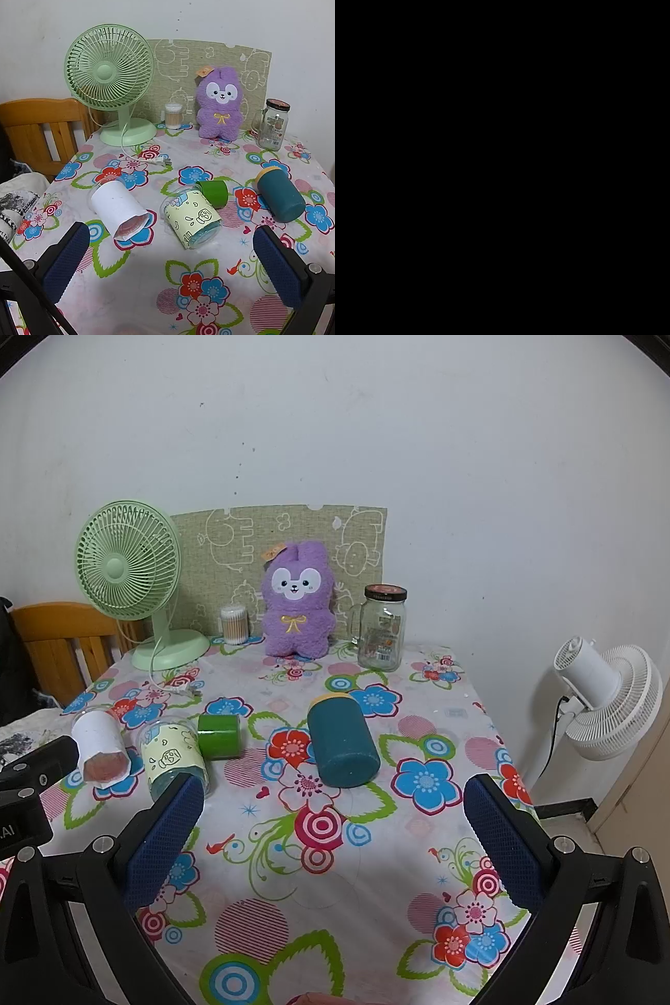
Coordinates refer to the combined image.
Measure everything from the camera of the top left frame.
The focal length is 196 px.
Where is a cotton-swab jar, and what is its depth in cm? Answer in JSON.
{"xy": [173, 116], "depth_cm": 60.2}
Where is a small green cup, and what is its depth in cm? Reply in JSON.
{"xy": [213, 192], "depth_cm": 31.9}
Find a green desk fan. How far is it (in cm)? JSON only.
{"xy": [113, 86], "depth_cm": 40.2}
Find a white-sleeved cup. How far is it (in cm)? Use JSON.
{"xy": [117, 205], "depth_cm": 26.9}
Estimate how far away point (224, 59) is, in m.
0.526
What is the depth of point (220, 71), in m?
0.528
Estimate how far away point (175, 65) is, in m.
0.555
